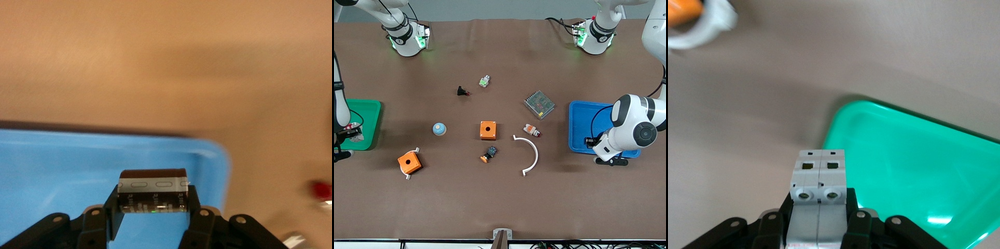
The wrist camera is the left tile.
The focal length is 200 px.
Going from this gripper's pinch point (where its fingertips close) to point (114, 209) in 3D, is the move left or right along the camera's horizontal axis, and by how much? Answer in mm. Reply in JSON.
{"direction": "left", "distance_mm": 24}

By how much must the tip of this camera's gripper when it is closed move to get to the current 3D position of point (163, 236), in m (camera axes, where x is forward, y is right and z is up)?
(0.113, 0.004, -0.090)

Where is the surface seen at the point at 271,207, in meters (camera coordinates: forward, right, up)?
(0.273, 0.142, -0.111)

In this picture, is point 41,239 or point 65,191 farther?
point 65,191

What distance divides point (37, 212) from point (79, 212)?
5.1 cm

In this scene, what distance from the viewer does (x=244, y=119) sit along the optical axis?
0.228 metres

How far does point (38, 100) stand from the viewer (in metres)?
0.209

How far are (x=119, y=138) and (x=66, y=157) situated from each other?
7.8 centimetres

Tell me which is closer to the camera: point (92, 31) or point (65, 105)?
point (92, 31)

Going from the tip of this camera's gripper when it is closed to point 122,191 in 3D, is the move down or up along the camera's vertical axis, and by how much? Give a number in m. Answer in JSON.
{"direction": "up", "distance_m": 0.020}

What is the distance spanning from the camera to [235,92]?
0.217 m

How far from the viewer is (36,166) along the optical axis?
23.2 centimetres

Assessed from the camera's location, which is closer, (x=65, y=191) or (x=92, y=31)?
(x=92, y=31)

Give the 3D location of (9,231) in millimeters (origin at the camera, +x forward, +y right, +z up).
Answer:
(259, -205, -136)

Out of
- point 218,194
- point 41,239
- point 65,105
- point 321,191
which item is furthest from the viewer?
point 321,191

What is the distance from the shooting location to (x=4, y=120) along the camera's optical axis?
214 mm

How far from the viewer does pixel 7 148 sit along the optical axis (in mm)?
222

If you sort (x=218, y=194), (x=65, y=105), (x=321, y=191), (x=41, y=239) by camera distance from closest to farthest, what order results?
(x=41, y=239) → (x=65, y=105) → (x=218, y=194) → (x=321, y=191)

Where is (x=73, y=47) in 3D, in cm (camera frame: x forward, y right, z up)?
(19.5, -9.1, 7.7)

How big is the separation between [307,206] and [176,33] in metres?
0.286

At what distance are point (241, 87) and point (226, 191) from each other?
0.437ft

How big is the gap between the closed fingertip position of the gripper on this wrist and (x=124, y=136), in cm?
7.1

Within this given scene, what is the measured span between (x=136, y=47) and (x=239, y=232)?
0.176 m

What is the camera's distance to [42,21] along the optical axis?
0.186 m

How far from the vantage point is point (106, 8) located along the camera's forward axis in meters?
0.185

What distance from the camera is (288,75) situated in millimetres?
214

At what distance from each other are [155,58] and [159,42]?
16mm
